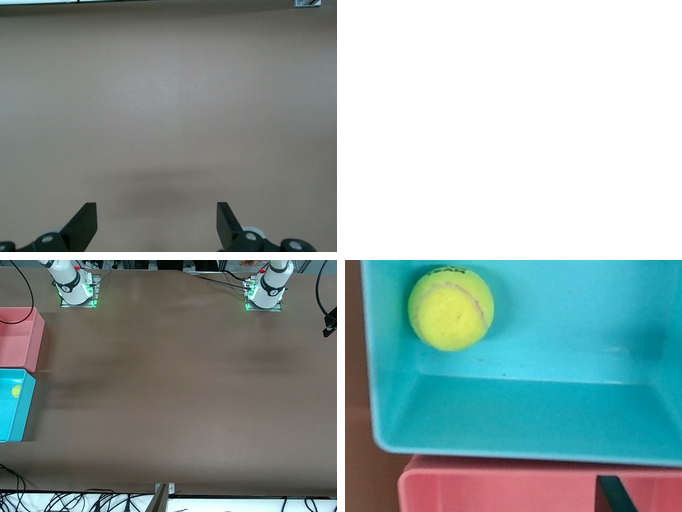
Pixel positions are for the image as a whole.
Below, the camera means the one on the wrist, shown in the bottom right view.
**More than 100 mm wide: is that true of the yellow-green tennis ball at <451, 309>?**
no

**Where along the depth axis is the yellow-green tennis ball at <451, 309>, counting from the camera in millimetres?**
approx. 324 mm

